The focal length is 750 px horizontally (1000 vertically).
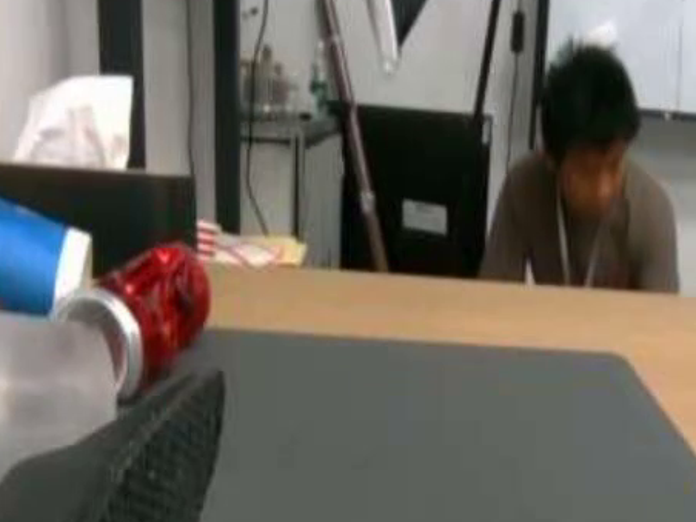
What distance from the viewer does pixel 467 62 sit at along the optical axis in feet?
9.014

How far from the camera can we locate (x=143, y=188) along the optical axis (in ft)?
2.411

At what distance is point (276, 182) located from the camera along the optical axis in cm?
194.5

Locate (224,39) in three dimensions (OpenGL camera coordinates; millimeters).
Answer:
(-214, 297, -1449)

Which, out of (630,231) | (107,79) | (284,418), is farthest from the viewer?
(630,231)

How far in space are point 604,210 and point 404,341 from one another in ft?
3.749

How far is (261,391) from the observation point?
0.483 meters

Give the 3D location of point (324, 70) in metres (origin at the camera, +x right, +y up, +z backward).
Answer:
(-0.067, 0.512, -2.828)

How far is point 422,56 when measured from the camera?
2.780 meters

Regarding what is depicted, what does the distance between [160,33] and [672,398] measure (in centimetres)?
110.7

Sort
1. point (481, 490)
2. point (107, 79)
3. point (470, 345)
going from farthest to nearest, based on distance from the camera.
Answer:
point (107, 79), point (470, 345), point (481, 490)

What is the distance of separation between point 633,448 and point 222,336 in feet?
1.046

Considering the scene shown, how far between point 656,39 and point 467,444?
230.3cm

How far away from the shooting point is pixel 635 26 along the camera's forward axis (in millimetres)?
2413

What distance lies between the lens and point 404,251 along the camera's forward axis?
2868mm

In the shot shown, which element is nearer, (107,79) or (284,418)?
(284,418)

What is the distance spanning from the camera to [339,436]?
423 mm

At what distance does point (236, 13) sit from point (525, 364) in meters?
1.026

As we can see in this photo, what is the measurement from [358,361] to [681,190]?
8.517ft

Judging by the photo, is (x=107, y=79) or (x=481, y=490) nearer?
(x=481, y=490)

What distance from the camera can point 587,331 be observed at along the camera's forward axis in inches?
25.19

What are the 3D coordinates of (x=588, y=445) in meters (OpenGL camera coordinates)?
(0.140, -0.080, -0.412)
